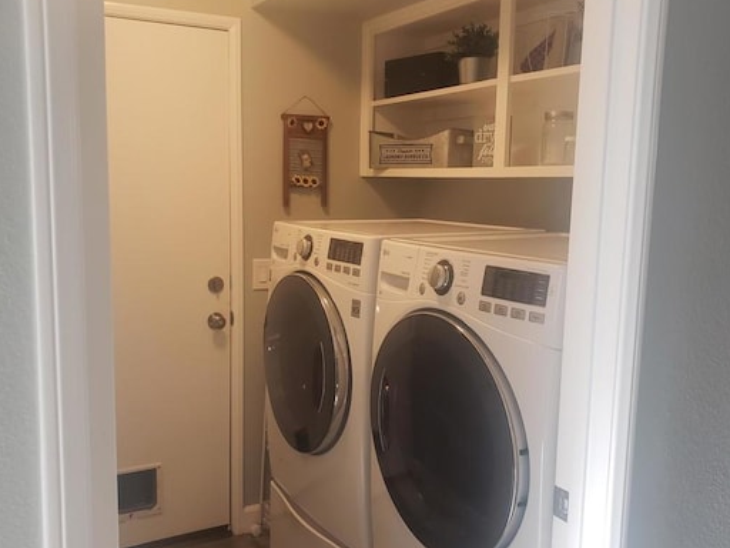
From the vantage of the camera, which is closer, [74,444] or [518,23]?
[74,444]

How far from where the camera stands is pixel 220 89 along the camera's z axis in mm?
2610

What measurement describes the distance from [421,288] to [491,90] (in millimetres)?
948

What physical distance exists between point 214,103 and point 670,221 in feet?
6.24

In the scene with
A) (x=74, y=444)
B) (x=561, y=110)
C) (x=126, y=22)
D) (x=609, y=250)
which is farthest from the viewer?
(x=126, y=22)

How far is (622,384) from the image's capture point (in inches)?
43.8

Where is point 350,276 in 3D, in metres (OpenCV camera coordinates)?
(-0.04, 0.01, 1.93)

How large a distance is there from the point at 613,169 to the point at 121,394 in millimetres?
2038

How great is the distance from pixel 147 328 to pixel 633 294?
1939 millimetres

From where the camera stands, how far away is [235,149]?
2.65m

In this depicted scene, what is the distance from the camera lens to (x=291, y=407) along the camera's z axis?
225 cm

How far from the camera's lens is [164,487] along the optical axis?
8.86 ft

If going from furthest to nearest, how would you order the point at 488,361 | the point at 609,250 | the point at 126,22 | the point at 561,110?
1. the point at 126,22
2. the point at 561,110
3. the point at 488,361
4. the point at 609,250

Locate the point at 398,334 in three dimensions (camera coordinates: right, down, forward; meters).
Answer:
(0.08, 0.15, 1.73)

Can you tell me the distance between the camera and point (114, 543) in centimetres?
85

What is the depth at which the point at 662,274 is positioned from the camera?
112 centimetres

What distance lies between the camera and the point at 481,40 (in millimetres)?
2358

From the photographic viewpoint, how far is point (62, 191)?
0.76m

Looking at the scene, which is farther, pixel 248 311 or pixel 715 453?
pixel 248 311

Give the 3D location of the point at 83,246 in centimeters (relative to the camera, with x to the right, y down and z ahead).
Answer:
(-31, -3, 79)

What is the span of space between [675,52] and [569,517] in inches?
31.1

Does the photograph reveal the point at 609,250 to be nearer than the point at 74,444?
No

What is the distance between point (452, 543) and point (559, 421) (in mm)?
483
